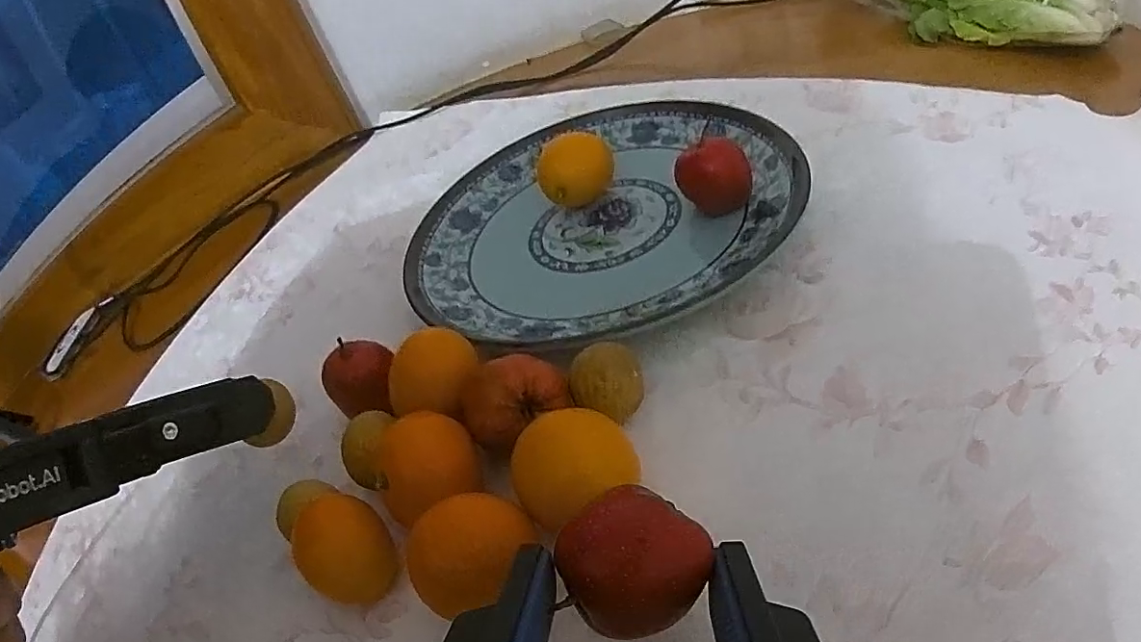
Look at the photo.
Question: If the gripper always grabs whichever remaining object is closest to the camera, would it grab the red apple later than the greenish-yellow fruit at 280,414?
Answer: no

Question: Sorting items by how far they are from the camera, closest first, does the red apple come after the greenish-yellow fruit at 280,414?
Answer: no

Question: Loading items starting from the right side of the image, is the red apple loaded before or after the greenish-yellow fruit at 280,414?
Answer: before

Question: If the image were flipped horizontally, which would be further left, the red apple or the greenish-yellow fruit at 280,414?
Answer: the red apple

